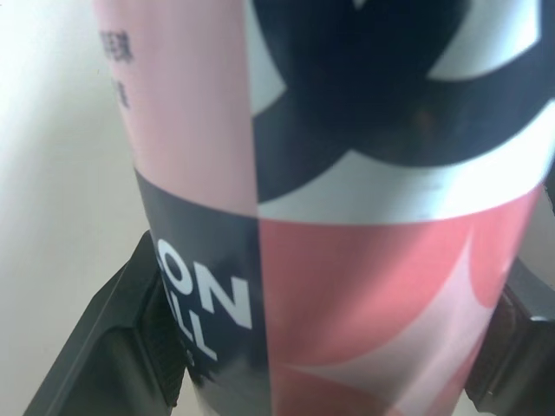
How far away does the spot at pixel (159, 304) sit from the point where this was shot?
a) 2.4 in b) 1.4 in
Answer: a
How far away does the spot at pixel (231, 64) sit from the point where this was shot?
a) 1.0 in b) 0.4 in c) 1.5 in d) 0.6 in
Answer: c
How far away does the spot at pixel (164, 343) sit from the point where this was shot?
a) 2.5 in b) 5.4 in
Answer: a
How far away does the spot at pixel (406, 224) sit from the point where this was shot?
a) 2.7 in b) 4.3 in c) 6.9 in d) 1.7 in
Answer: d
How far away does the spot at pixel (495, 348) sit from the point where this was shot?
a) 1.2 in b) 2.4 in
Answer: b
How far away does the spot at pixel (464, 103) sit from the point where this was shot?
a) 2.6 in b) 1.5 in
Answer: b
